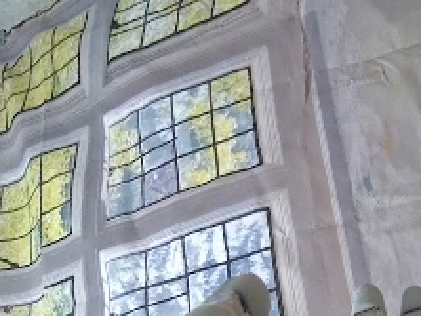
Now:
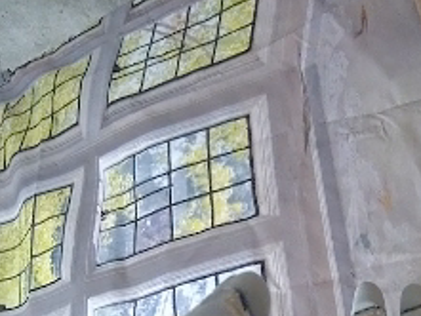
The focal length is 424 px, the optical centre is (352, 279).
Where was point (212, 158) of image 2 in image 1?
[215, 110]
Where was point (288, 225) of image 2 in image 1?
[292, 173]
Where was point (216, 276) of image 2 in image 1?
[223, 225]
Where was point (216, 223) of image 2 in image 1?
[221, 174]
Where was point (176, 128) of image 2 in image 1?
[177, 82]
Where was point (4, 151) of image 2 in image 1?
[6, 112]
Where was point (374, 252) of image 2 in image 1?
[376, 194]
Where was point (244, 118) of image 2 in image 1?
[246, 70]
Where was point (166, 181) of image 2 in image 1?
[170, 135]
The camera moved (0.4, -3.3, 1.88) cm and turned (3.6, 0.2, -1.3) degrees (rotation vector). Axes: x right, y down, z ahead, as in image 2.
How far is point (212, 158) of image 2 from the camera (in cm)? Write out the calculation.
Match in image 1: (215, 110)
Lens distortion: small, but non-square pixels can throw off triangulation
Depth by eye: about 64.7 cm
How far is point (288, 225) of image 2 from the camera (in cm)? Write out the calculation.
Match in image 1: (292, 173)
Lens distortion: small, but non-square pixels can throw off triangulation
Depth by eye: about 58.6 cm
